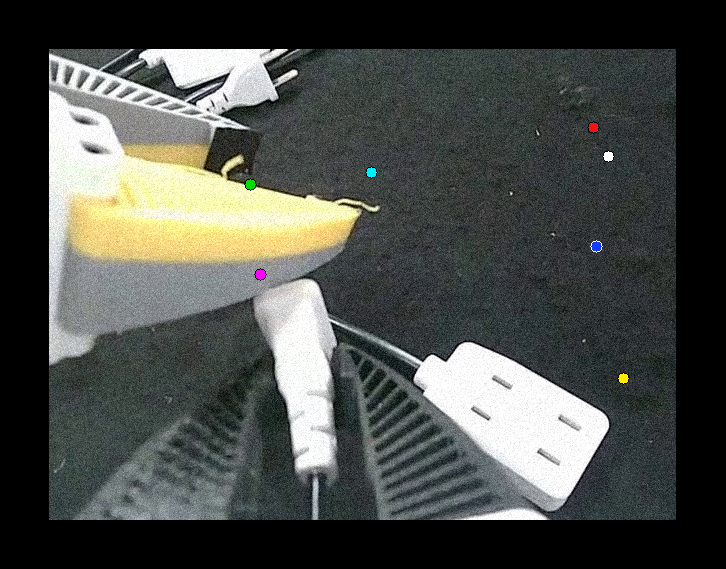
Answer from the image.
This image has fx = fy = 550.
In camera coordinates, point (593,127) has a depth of 25.5 cm.
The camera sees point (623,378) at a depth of 18.6 cm.
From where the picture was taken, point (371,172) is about 24.8 cm away.
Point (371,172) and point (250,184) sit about 5.5 cm from each other.
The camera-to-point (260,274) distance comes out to 10.1 cm.
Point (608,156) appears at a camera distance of 24.4 cm.
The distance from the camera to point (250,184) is 24.8 cm.
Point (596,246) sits 21.7 cm from the camera.
